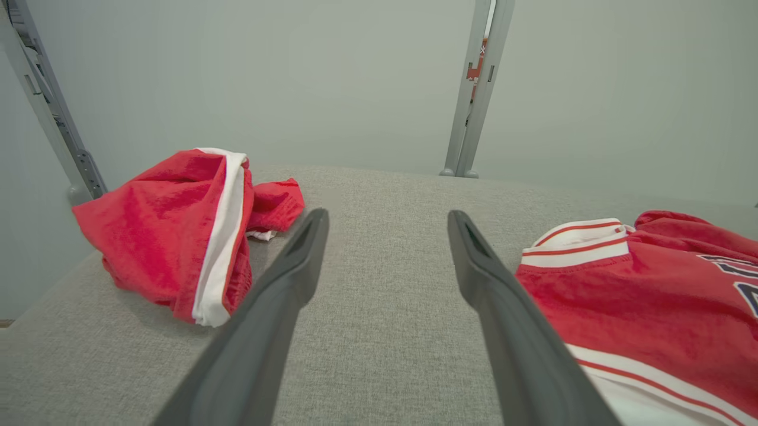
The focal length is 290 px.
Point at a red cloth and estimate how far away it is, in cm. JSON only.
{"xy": [166, 231], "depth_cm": 21.3}
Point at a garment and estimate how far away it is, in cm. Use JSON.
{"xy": [639, 296], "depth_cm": 19.3}
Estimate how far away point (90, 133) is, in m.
0.73
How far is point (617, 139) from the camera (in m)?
0.71
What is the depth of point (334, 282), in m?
0.24
